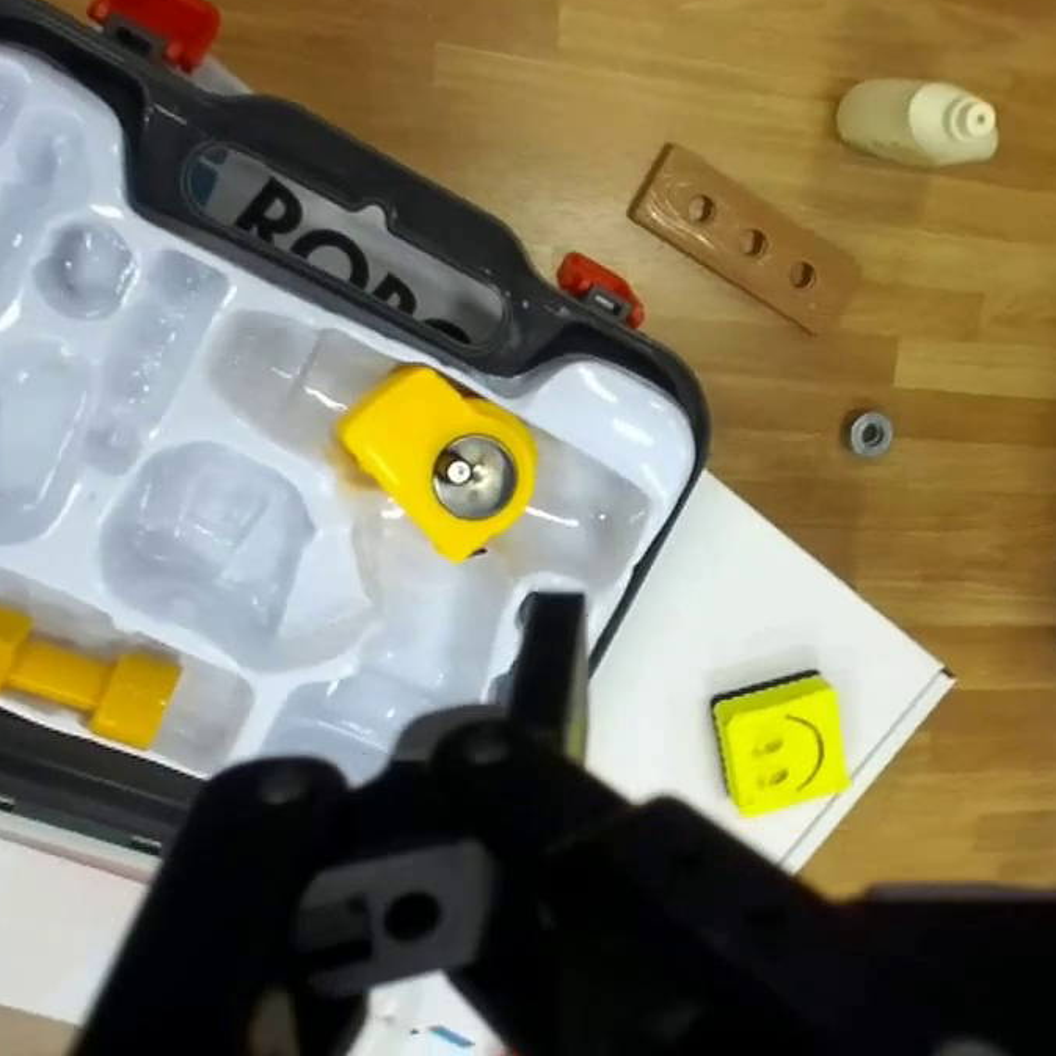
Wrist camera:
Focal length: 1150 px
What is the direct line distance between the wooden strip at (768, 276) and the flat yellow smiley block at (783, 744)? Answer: 9 in
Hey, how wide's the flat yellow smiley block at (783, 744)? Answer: 2 in
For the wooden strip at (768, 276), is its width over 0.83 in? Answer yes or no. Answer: Yes
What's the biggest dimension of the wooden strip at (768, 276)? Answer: 5 in
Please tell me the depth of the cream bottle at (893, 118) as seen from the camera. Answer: 20 in
